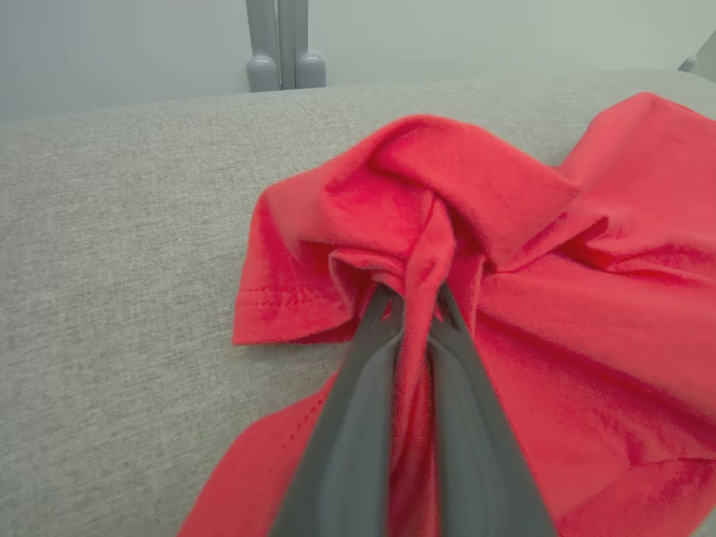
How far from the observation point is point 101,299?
0.479 feet

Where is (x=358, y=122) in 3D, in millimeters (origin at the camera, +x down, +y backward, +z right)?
(-94, -231, 1)

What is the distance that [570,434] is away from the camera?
118 millimetres

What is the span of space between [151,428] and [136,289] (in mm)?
54

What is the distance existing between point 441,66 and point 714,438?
605 millimetres

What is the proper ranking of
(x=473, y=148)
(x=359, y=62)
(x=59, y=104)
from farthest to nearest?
(x=359, y=62) > (x=59, y=104) > (x=473, y=148)

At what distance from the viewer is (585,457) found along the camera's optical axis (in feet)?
0.387

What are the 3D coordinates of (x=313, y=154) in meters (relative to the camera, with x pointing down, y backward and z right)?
(-0.064, -0.205, -0.024)

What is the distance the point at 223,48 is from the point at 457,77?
370mm

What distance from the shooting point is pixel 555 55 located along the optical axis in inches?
24.60

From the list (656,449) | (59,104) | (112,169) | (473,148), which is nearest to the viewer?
(473,148)

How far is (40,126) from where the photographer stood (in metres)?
0.204

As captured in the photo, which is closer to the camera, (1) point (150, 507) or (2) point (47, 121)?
(1) point (150, 507)

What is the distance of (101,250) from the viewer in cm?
15.8

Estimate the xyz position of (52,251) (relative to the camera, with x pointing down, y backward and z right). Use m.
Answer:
(-0.007, -0.156, -0.123)

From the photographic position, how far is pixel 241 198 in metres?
0.181

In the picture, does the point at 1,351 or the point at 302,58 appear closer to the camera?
the point at 1,351

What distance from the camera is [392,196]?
0.327ft

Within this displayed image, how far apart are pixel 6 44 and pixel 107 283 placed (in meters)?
0.432

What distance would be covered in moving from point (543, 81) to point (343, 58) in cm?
31.1

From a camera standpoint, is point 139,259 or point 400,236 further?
point 139,259

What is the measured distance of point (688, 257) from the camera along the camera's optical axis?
0.557ft
